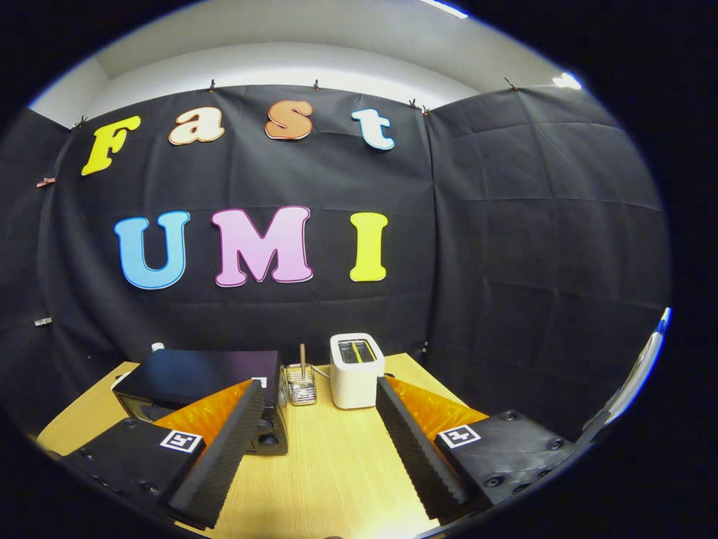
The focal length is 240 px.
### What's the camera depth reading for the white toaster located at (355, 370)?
~53.7 cm

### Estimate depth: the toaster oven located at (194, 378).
~34.3 cm

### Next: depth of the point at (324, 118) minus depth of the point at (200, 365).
~52.7 cm

